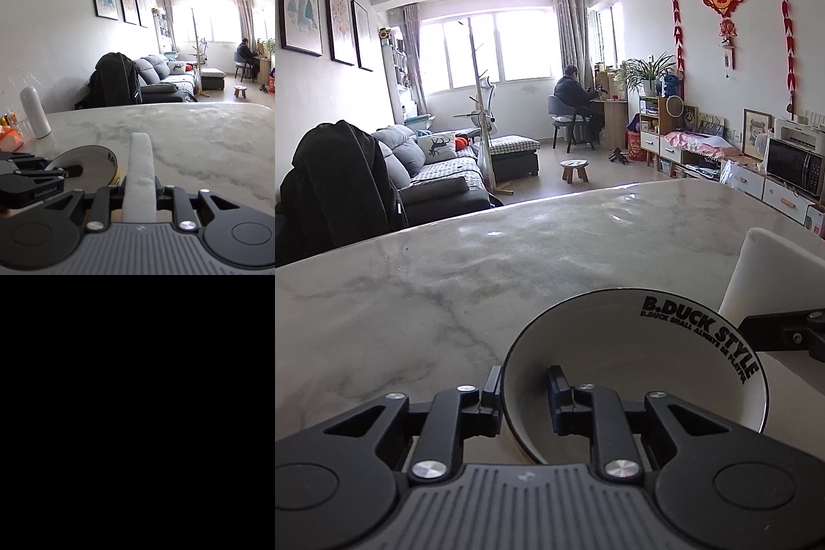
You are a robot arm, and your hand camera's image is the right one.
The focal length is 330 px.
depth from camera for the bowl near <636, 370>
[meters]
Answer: 0.17 m.
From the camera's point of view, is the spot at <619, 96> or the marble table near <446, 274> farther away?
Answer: The spot at <619, 96>.
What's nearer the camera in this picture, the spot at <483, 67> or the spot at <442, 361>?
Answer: The spot at <442, 361>.
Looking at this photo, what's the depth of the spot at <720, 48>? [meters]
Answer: 2.08 m.
